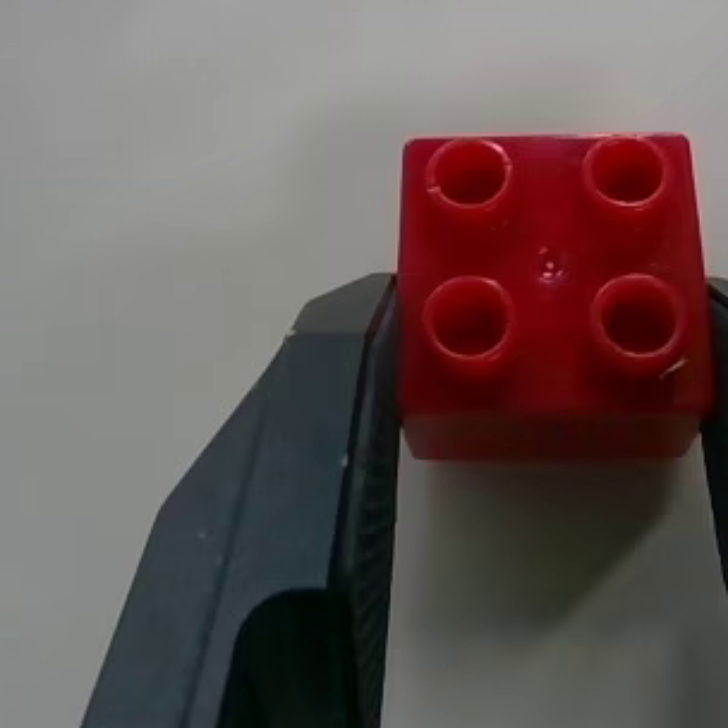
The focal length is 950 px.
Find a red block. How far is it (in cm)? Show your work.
Location: (551, 295)
Edges: (555, 135), (555, 460)
Size in pixels = 460 - 135 = 325 px
Actual size ≈ 3.3 cm
Depth = focal length · actual size / size in pixels = 950 · 3.3 / 325 = 9.6 cm
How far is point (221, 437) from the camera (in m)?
0.07
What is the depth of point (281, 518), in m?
0.06
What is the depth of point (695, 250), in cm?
9.3
